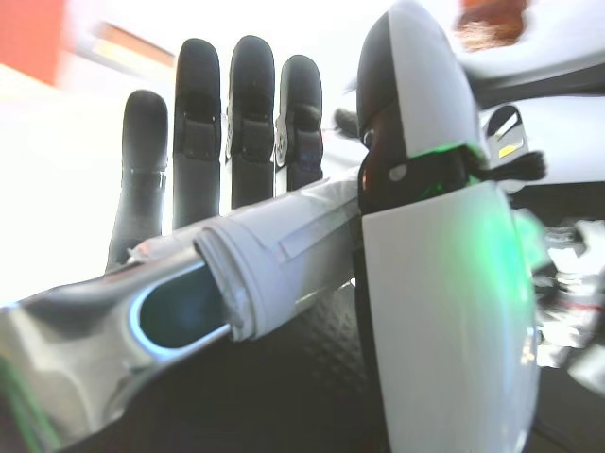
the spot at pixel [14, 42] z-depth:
0.134 m
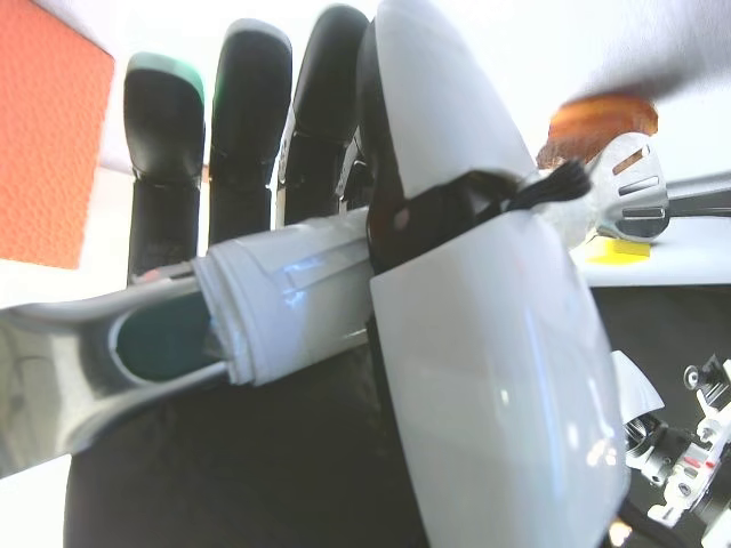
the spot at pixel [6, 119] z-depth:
0.140 m
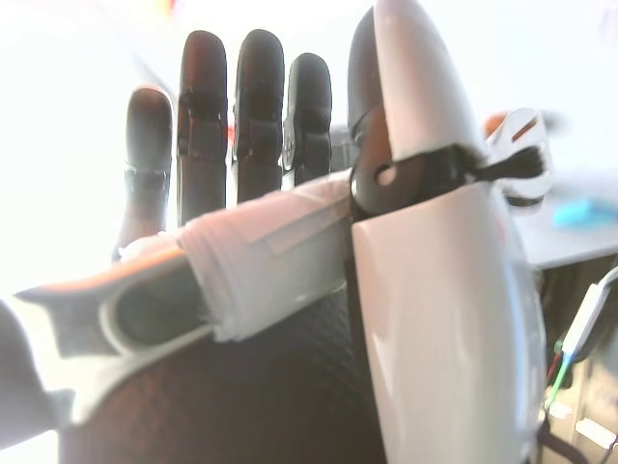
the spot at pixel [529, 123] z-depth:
0.233 m
